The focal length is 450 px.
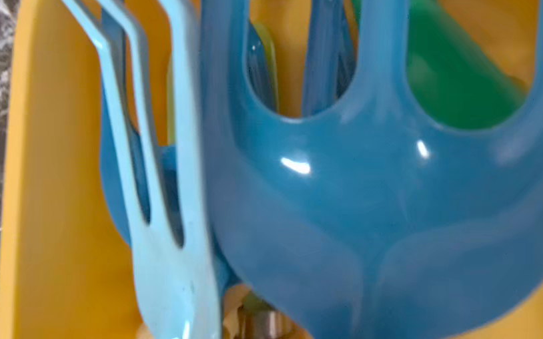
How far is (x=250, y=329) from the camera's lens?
0.516ft

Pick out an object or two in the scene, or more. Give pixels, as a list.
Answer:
- light blue fork (160,215)
- hand rake (380,202)

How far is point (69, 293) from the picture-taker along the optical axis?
0.15m

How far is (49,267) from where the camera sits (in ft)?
0.47

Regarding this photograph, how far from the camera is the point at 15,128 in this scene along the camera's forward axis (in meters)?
0.13

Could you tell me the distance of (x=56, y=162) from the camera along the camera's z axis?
0.14m

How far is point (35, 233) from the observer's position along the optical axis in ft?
0.45

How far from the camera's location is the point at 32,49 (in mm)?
131
